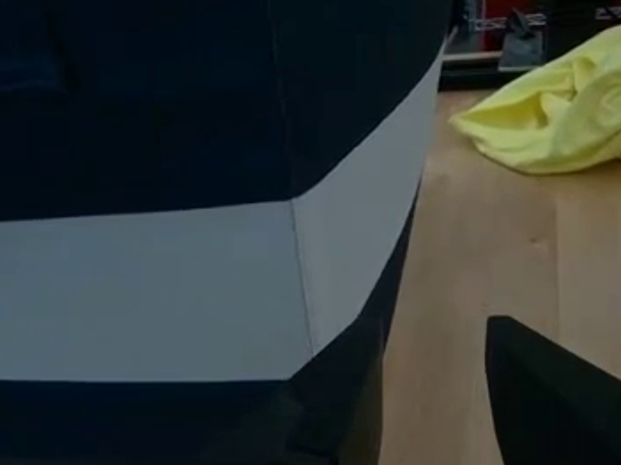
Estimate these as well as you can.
Who's farther from the camera here, pixel <52, 188> or pixel <16, 455>? Answer: Pixel <16, 455>.
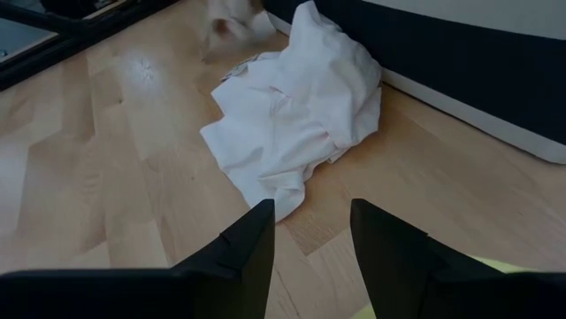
Who's farther from the camera here, pixel <118, 36> or pixel <358, 190>? Answer: Pixel <118, 36>.
